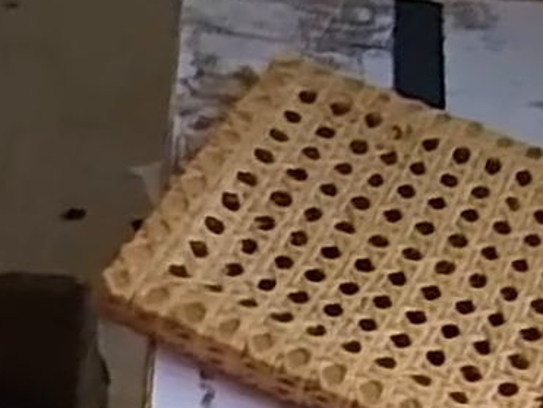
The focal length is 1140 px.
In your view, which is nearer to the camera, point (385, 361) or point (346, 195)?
point (385, 361)

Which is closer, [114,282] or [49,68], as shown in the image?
[114,282]

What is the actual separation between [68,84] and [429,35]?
39.54 inches

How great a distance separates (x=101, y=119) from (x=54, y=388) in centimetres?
76.7

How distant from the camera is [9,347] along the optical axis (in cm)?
108.9

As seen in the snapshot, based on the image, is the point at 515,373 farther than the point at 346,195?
No

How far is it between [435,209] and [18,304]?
501mm

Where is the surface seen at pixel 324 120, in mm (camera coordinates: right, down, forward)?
(36, -56, 778)

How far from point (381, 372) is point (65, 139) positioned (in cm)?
123.7

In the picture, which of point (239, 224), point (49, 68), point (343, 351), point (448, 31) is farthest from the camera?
point (49, 68)

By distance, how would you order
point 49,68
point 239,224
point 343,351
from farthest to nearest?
point 49,68 > point 239,224 > point 343,351

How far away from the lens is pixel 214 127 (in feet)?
2.549

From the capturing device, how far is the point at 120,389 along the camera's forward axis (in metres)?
1.464

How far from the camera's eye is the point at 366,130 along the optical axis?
77.5 centimetres

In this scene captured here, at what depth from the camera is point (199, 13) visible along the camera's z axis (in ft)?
2.941

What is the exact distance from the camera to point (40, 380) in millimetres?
1091

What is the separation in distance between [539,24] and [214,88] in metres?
0.278

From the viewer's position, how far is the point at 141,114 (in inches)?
69.59

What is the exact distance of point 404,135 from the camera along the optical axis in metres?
0.772

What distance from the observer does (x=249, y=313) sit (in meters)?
0.652

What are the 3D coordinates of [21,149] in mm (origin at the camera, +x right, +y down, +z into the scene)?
(-395, -86, 1800)

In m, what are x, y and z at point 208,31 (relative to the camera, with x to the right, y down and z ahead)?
(-0.049, -0.133, 0.883)

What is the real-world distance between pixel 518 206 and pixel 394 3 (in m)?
0.242
